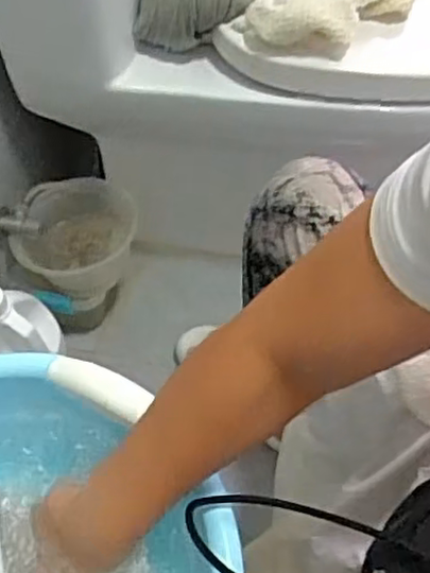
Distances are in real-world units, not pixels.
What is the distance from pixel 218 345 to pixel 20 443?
24.7 cm

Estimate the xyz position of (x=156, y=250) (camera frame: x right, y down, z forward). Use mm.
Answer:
(-95, -57, 1133)

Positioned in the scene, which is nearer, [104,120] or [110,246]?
[104,120]

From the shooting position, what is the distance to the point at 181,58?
0.84 m

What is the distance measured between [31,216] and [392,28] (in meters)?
0.52

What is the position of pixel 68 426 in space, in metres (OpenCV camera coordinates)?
(-0.122, 0.116, 0.579)

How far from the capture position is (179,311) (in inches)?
42.99

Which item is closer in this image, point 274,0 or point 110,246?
point 274,0

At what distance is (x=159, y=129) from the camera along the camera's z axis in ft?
2.97

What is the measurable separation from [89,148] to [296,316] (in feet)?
2.17

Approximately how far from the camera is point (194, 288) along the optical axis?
1.12 metres

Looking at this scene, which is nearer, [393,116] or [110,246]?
[393,116]

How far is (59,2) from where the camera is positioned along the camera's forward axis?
0.80 m

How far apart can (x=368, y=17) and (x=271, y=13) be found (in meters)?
0.11

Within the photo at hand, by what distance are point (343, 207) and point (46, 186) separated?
0.49m

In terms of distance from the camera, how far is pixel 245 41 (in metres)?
0.78

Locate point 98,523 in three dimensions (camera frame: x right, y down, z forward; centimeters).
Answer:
(-8.6, 17.4, 51.2)

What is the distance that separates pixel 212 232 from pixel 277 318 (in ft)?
2.43

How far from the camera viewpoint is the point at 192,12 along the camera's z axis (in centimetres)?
78.7

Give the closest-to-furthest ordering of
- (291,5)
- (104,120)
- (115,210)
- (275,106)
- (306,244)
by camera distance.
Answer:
(306,244), (291,5), (275,106), (104,120), (115,210)

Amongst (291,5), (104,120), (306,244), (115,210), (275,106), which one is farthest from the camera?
(115,210)

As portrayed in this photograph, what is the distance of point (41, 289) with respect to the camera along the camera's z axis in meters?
1.01

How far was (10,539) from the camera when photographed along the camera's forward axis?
54.7 centimetres
